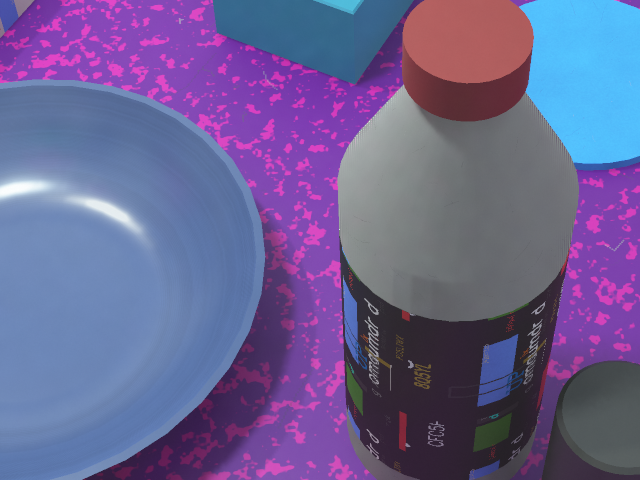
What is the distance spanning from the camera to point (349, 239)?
1.194 feet

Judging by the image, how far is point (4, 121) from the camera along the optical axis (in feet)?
1.719

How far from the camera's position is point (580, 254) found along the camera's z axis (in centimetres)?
50.4

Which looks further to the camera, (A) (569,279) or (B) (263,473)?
(A) (569,279)

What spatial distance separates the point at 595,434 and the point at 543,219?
0.221 feet

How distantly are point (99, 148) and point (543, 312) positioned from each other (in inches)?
8.27

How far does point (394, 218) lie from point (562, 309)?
0.529 ft

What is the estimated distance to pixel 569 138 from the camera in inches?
20.91

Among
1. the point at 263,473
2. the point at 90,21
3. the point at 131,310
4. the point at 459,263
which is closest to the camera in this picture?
the point at 459,263

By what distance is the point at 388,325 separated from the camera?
1.230ft

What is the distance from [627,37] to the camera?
561mm

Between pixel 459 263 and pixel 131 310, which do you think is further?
pixel 131 310

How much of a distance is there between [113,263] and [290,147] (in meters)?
0.084

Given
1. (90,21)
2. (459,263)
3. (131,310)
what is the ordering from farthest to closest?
(90,21)
(131,310)
(459,263)

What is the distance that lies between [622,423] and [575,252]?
13.4cm

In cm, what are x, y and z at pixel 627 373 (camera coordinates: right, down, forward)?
(8.5, 3.7, 38.9)

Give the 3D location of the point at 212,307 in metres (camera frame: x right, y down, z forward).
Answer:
(-0.037, 0.023, 0.479)

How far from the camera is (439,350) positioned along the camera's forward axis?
374 millimetres

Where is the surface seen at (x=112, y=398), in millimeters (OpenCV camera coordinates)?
(-69, 53, 470)

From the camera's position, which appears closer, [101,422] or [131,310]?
[101,422]

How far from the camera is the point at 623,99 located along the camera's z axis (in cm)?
54.2

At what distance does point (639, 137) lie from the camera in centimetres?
53.0

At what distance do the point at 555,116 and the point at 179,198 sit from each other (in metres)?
0.148
